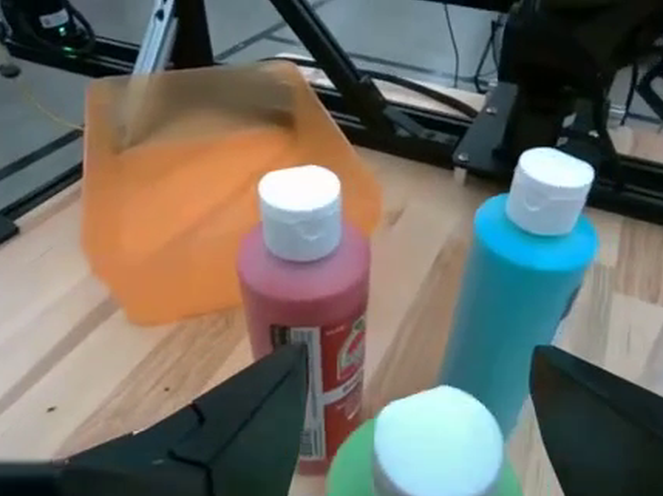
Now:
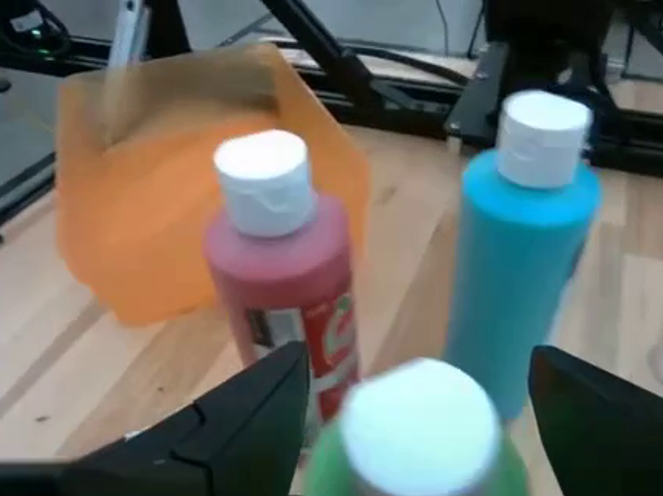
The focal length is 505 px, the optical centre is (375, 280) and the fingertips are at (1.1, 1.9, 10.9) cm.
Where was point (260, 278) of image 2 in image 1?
[287, 298]
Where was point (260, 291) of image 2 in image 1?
[286, 309]
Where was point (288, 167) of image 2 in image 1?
[324, 202]
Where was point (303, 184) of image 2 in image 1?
[335, 217]
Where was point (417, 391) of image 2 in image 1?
[437, 412]
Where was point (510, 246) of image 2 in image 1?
[514, 285]
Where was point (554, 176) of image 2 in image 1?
[558, 226]
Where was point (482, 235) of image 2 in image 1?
[490, 273]
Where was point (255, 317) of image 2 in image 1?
[279, 332]
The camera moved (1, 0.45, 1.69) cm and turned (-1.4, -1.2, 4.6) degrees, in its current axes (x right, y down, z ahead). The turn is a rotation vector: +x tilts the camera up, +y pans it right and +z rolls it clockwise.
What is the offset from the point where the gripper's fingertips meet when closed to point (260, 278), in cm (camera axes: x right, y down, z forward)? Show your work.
In image 1: (287, 298)
Lens distortion: small
Corrected for the turn = (287, 298) rotated by (1.4, 1.2, -4.6) degrees = (299, 292)
Parallax in x = 299 − 260 = 39 px
Pixels from centre = 299 − 375 = -76 px
Depth = (focal length × move right − pixels from centre × move ahead) / parallax = (505 × 1 − (-76) × 1.69) / 39 = (505 − (-128.44)) / 39 = 633.44 / 39 = 16.2 cm
Right of the camera = (x − centre x) × depth / focal length = (260 − 375) × 16.2 / 505 = -3.7 cm
Down from the camera = (y − centre y) × depth / focal length = (278 − 280) × 16.2 / 505 = -0.1 cm
Offset = (right, down, depth) − fingertips = (-3.7, -0.1, 16.2) − (1.1, 1.9, 10.9) = (-4.8, -2.0, 5.3) cm
Between the fingers? no
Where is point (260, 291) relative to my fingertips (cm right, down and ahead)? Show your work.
In image 1: (286, 309)
Lens distortion: small
Corrected for the turn = (286, 309) rotated by (1.4, 1.2, -4.6) degrees = (299, 303)
Parallax in x = 299 − 260 = 39 px
Pixels from centre = 299 − 375 = -76 px
Depth = (focal length × move right − pixels from centre × move ahead) / parallax = (505 × 1 − (-76) × 1.69) / 39 = (505 − (-128.44)) / 39 = 633.44 / 39 = 16.2 cm
Right of the camera = (x − centre x) × depth / focal length = (260 − 375) × 16.2 / 505 = -3.7 cm
Down from the camera = (y − centre y) × depth / focal length = (291 − 280) × 16.2 / 505 = 0.4 cm
Offset = (right, down, depth) − fingertips = (-3.7, 0.4, 16.2) − (1.1, 1.9, 10.9) = (-4.8, -1.5, 5.3) cm
Between the fingers? no
